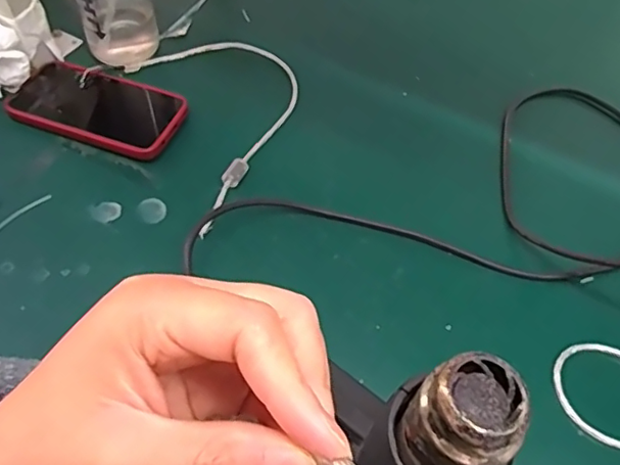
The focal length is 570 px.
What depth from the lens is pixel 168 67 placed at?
1.975 feet

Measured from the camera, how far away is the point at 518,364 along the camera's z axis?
447 mm

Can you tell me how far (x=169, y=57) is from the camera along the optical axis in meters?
0.606

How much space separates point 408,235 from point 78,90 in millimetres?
406

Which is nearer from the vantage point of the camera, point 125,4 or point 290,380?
point 290,380

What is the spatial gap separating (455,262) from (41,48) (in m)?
0.451

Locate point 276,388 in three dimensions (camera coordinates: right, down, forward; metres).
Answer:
(-0.009, 0.041, 0.157)

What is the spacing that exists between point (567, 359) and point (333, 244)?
202 mm

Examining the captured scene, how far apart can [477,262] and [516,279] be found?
0.034 m

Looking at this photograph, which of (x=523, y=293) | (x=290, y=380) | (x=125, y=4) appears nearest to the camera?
(x=290, y=380)

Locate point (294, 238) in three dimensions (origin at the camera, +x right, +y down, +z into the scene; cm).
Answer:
(-1.3, 0.3, 48.7)

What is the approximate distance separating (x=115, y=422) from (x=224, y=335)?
1.54 inches

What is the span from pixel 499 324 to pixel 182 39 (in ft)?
1.471

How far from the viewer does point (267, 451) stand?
16.2cm

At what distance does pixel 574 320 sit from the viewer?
0.470m

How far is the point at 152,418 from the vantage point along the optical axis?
167 mm

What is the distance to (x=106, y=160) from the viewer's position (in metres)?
0.531

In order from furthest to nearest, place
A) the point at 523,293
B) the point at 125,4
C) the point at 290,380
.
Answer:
the point at 125,4
the point at 523,293
the point at 290,380

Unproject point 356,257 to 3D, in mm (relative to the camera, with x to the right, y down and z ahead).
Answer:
(40, 19, 491)

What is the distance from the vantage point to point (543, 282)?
1.597 ft

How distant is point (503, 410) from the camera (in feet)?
0.688

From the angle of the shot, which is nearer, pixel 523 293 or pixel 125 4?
pixel 523 293
